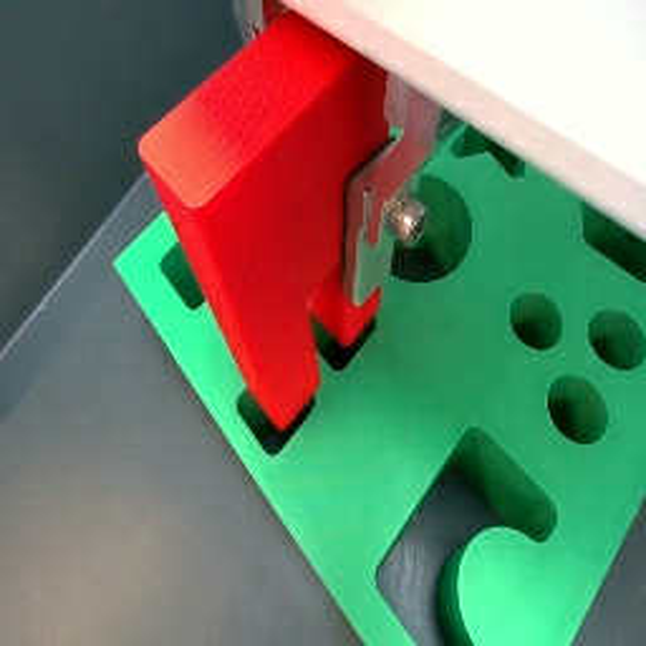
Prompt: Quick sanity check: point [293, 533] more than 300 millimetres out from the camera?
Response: no

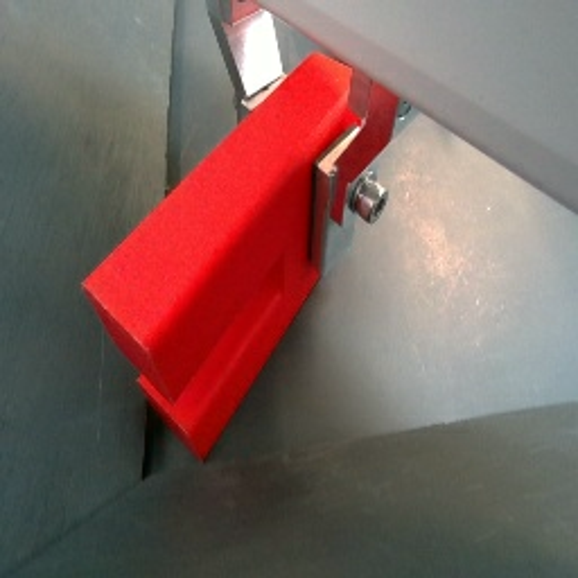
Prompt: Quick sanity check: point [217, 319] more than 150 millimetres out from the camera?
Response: no

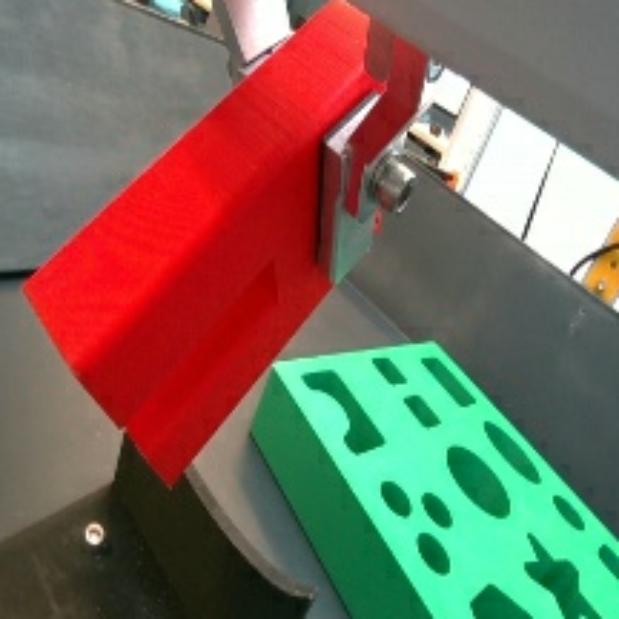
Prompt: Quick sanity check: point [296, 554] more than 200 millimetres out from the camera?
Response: yes

